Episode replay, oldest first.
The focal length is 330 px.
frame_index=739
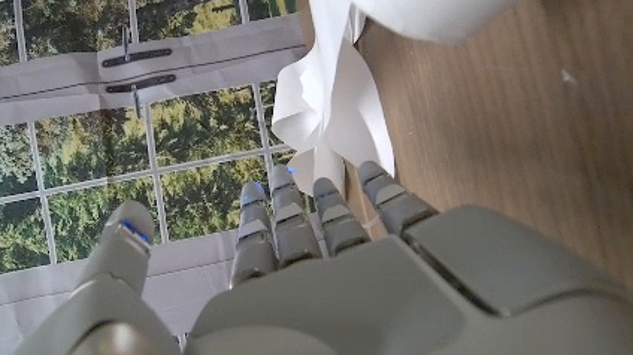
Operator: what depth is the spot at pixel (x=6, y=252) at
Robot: Roughly 48.3 centimetres.
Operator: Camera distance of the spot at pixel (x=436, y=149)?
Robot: Approximately 22.5 centimetres.
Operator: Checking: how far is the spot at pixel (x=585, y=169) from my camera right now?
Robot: The camera is 12.7 centimetres from the spot at pixel (x=585, y=169).
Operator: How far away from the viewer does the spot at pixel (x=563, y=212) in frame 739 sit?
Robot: The spot at pixel (x=563, y=212) in frame 739 sits about 14.1 centimetres away.
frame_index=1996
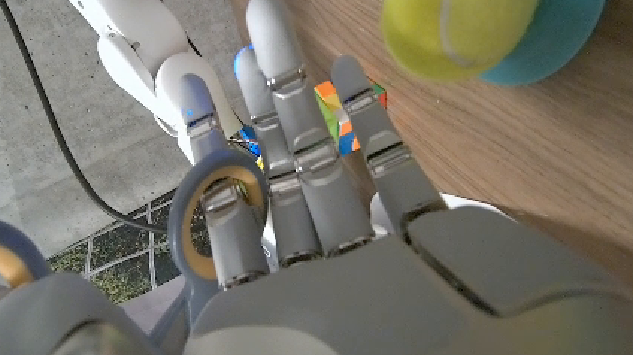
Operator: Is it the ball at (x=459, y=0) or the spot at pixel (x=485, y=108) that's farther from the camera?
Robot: The spot at pixel (x=485, y=108), I'd say.
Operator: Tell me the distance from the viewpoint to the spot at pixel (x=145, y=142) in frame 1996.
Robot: Roughly 94.7 centimetres from the viewpoint.
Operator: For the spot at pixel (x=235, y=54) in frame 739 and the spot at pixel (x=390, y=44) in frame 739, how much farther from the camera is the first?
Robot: 32.9 centimetres more distance.
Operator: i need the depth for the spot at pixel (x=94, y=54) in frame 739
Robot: Approximately 53.1 centimetres.
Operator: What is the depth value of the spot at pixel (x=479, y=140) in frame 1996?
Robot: Estimated at 26.6 centimetres.
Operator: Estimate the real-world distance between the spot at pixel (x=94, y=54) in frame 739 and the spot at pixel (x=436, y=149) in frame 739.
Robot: The distance is about 59.0 centimetres.
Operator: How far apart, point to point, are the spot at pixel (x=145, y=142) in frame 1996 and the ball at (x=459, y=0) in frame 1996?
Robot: approx 98.6 centimetres
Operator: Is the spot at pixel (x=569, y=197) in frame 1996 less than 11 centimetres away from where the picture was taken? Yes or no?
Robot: No
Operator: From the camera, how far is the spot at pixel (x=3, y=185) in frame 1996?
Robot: Depth: 80.2 centimetres.
